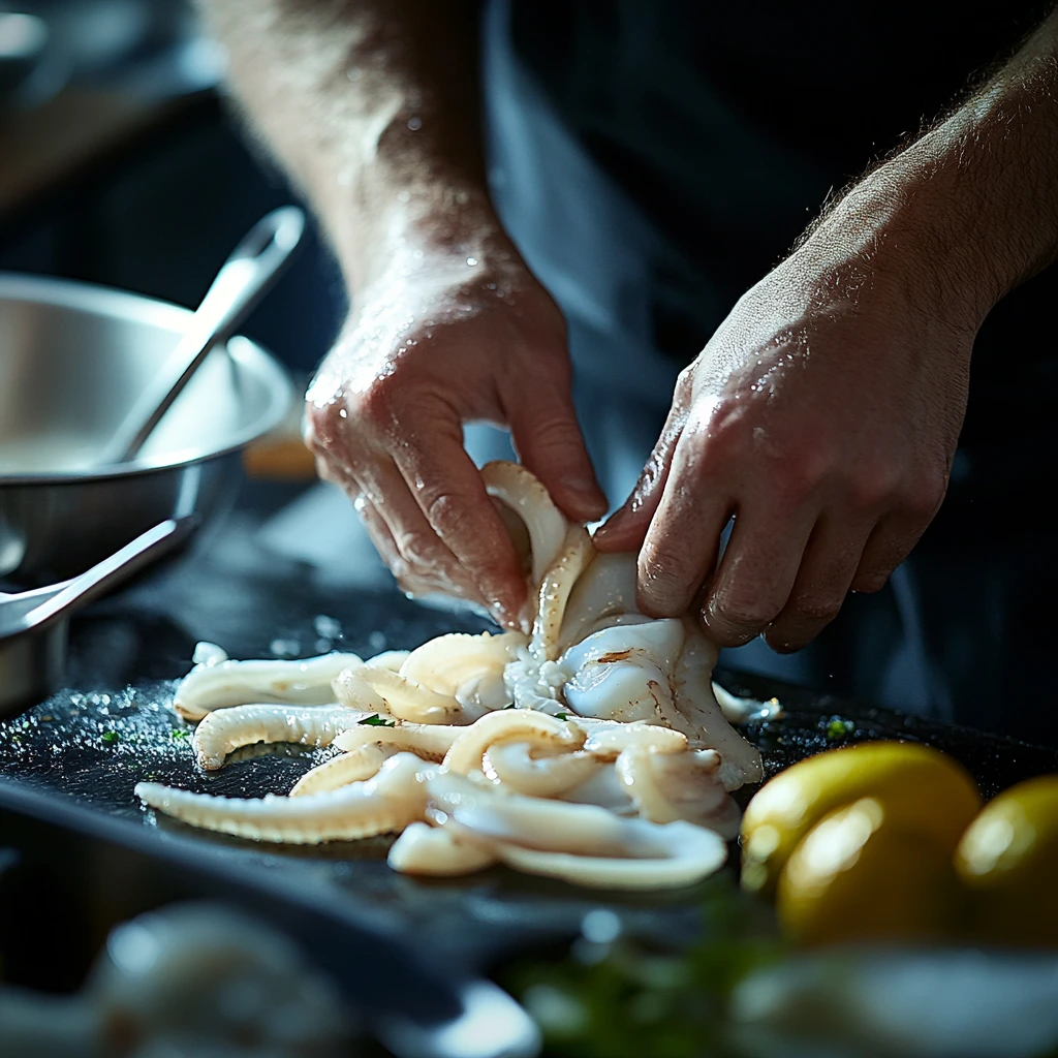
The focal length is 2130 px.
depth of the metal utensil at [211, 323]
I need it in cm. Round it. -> approximately 101 centimeters
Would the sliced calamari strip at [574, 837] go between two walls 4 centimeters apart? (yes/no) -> yes
